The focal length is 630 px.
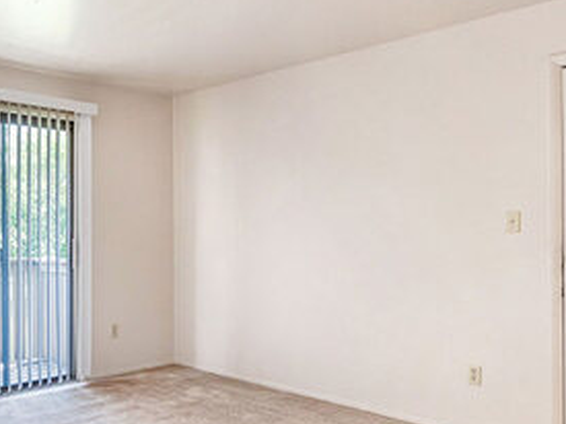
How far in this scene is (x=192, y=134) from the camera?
18.6 ft

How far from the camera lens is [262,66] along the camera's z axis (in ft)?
16.2

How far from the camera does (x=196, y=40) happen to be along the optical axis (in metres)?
4.13

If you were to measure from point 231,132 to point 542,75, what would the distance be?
7.96ft

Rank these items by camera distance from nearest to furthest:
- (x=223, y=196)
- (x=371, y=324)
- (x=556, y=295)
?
(x=556, y=295), (x=371, y=324), (x=223, y=196)

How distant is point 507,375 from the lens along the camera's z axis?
12.9 ft

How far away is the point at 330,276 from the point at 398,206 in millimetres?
751

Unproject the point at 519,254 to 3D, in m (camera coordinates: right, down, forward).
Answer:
(1.30, 0.24, 3.89)

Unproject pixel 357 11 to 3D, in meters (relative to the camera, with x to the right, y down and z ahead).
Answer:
(0.40, -1.17, 3.76)

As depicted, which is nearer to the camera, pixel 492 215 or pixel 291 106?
pixel 492 215

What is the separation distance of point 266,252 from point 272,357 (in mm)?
835

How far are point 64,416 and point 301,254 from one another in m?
2.09

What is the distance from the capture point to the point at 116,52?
14.1 feet

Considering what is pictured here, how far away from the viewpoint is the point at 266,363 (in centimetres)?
513

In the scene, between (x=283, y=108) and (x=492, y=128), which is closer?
(x=492, y=128)

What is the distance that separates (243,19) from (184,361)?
10.7ft

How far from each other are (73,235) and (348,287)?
2216 millimetres

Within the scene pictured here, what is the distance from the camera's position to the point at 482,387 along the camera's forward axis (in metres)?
4.01

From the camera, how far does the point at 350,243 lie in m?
4.63

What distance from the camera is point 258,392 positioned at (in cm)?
489

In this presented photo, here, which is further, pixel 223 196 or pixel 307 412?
pixel 223 196

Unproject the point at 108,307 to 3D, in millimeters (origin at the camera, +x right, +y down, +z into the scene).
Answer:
(-1500, 815, 5178)

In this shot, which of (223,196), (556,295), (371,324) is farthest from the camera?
(223,196)
